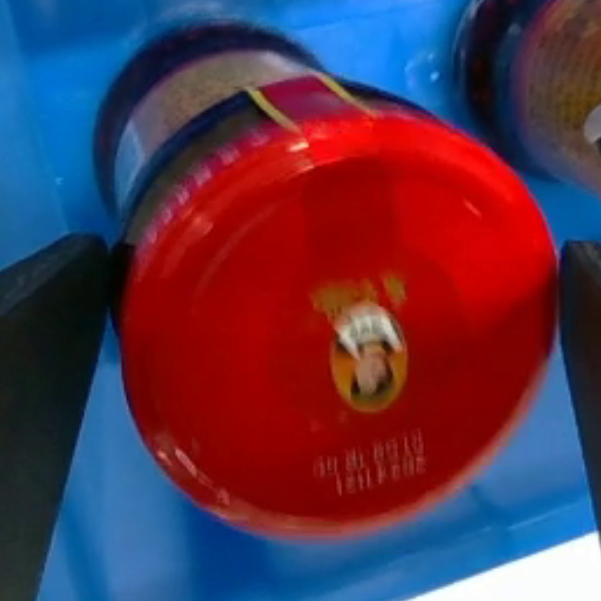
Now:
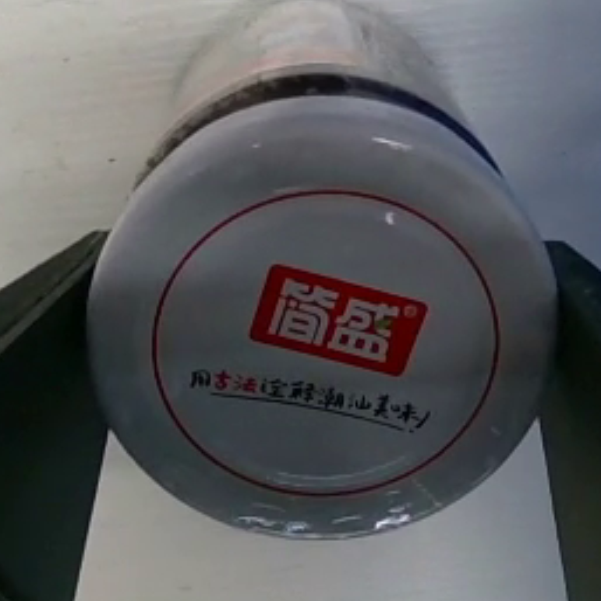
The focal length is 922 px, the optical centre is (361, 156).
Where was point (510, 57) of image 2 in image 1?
out of view
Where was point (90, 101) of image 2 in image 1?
out of view
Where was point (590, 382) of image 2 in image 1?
on the gripper
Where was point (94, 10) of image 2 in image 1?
out of view
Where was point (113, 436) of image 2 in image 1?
on the gripper
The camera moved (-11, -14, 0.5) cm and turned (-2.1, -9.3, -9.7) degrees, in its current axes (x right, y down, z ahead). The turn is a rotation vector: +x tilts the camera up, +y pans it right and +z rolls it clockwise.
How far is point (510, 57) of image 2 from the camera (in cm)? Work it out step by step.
In image 1: out of view, so can't triangulate
Estimated depth ≈ 20.6 cm
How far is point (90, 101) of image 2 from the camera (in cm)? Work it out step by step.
In image 1: out of view, so can't triangulate
Estimated depth ≈ 20.2 cm
